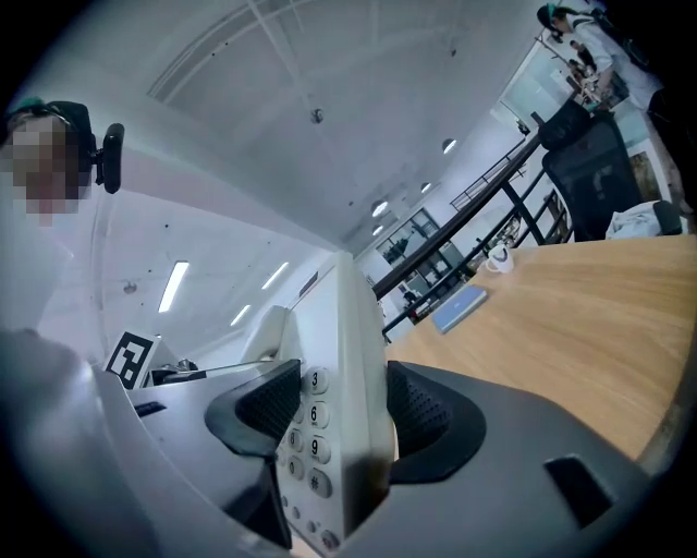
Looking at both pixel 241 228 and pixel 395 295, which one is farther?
pixel 395 295

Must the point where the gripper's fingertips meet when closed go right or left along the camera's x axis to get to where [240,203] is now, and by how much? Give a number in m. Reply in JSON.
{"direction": "left", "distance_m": 0.857}

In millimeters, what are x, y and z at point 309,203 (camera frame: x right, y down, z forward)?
(-823, -1757, 3468)

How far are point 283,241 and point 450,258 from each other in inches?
240.95

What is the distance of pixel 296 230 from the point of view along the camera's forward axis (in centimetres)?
215.6

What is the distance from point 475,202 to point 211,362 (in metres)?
6.351

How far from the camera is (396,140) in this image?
10.531ft

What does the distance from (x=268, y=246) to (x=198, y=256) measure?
188.0 cm

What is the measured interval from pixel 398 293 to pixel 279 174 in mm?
5750

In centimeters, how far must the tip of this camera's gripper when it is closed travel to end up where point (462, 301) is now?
63.8

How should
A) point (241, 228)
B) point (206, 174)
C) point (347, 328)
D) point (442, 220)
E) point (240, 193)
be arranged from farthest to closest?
point (442, 220)
point (241, 228)
point (240, 193)
point (206, 174)
point (347, 328)

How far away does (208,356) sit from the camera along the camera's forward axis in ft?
12.706

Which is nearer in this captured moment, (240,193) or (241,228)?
(240,193)

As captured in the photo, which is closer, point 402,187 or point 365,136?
point 365,136

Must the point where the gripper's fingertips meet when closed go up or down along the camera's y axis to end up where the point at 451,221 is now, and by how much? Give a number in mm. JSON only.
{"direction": "up", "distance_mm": 391}

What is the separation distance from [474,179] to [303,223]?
591.1 centimetres

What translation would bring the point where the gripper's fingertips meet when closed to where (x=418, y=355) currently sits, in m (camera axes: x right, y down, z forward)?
(0.268, 0.216, 0.434)

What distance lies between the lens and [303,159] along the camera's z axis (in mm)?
2436

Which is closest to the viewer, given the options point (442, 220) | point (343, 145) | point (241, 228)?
point (343, 145)

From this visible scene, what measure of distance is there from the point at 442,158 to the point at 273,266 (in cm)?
673.0

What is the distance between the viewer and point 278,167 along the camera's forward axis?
7.434 feet

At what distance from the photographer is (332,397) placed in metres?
0.073

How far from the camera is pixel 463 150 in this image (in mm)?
3810

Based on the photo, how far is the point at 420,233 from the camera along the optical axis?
617.8 centimetres

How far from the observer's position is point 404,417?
0.065 meters

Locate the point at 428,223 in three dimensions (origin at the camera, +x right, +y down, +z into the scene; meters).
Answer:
(3.295, -2.307, 6.047)

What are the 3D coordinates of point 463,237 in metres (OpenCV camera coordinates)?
(4.289, -1.629, 5.227)
